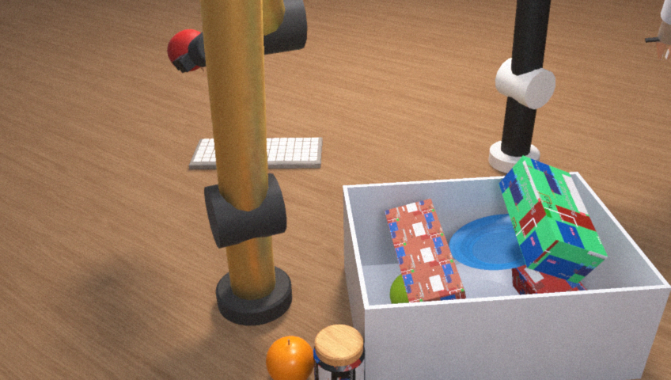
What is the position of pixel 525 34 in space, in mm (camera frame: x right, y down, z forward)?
(376, -309, 1258)

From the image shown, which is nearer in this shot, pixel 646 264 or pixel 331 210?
pixel 646 264

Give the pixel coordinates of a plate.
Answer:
(487,244)

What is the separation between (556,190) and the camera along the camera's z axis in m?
0.943

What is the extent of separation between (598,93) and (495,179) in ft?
2.923

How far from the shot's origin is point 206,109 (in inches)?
68.15

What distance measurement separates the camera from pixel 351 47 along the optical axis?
214.2 centimetres

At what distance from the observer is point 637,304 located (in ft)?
2.727

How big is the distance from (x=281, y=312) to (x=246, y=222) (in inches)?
7.27

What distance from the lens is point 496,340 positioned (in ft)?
2.773

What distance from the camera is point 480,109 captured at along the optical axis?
1.697m

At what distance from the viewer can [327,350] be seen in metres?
0.800

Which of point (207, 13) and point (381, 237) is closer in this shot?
point (207, 13)

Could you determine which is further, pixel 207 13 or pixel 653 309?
pixel 653 309

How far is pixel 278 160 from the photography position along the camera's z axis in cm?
144.5

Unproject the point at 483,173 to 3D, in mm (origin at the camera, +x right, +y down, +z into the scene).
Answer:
(329, -36, 1410)

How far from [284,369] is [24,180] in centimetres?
87.6

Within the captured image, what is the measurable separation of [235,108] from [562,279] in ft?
1.771
